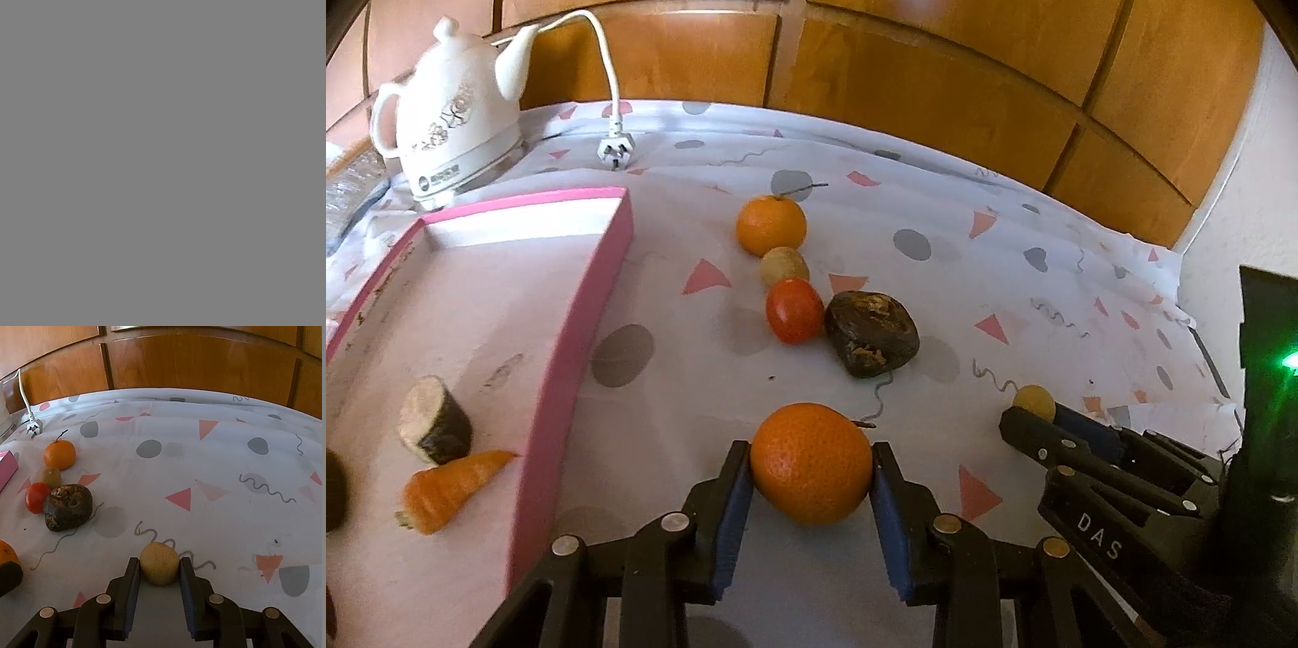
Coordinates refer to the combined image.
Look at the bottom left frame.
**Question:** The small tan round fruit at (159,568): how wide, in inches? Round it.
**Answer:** I'd estimate 1 in.

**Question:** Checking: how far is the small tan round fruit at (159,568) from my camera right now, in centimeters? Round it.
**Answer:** It's 11 cm away.

